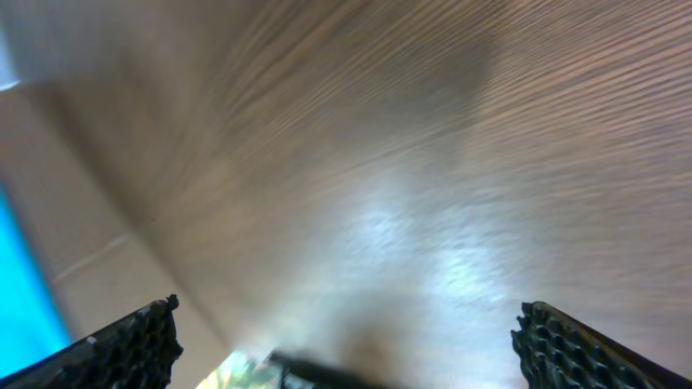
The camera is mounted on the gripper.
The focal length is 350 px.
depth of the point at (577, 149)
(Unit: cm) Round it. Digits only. 14
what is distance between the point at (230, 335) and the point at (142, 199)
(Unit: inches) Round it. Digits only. 15
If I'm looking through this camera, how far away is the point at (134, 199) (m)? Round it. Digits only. 0.68
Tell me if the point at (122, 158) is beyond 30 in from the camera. No.
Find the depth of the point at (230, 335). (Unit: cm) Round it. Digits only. 82
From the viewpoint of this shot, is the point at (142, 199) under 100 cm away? Yes.
